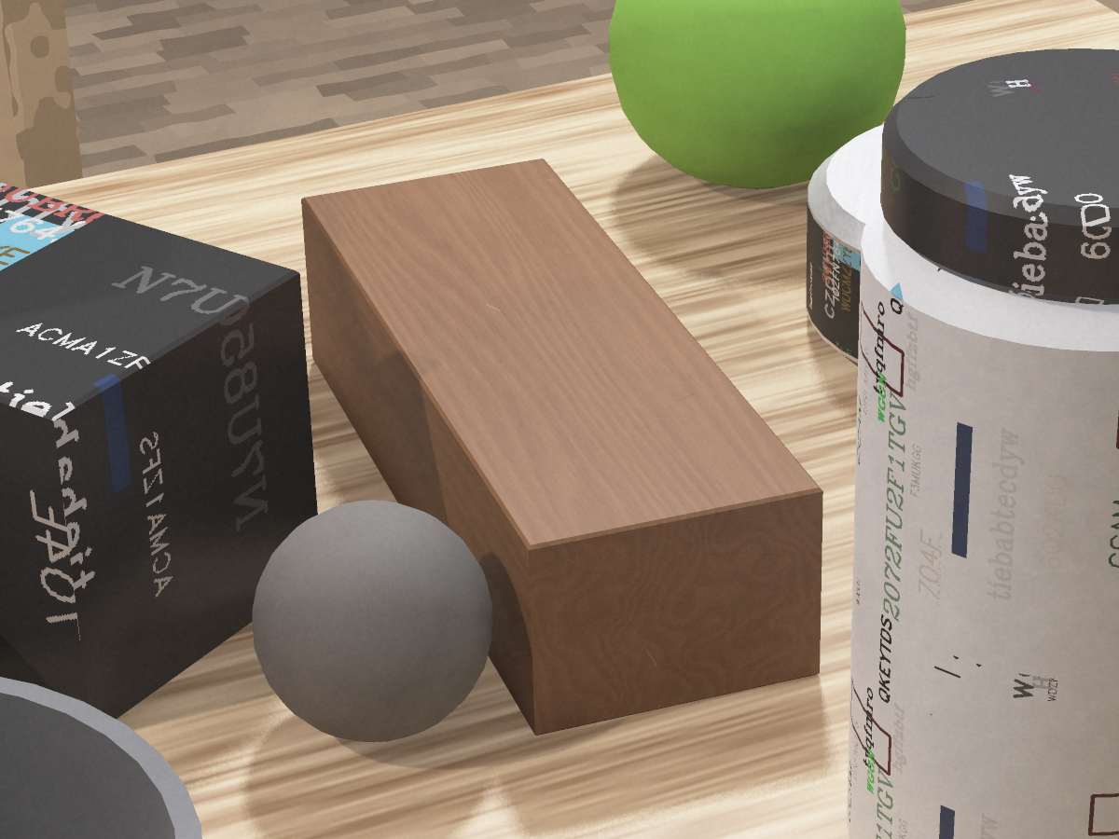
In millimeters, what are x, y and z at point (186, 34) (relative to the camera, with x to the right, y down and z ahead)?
(-335, -345, 2736)

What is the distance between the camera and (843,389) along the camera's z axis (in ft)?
2.15

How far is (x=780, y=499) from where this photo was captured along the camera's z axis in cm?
53.9

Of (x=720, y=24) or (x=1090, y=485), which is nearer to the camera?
(x=1090, y=485)

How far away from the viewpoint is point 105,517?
0.54 meters

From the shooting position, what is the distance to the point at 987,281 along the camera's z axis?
0.43m

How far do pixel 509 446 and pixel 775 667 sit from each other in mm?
63

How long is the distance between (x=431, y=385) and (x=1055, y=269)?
0.18m

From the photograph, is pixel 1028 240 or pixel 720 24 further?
pixel 720 24

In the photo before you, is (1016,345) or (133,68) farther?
(133,68)

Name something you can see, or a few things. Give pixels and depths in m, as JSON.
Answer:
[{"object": "block", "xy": [565, 444], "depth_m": 0.558}]

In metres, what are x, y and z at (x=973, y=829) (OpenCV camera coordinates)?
(0.064, 0.064, 0.473)

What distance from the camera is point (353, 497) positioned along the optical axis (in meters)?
0.62

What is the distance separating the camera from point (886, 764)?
0.48m

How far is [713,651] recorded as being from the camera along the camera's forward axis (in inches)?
21.65

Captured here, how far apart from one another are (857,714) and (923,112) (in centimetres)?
10.1

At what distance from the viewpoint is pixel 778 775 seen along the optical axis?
0.53 meters

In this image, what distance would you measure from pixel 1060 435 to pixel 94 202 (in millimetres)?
371
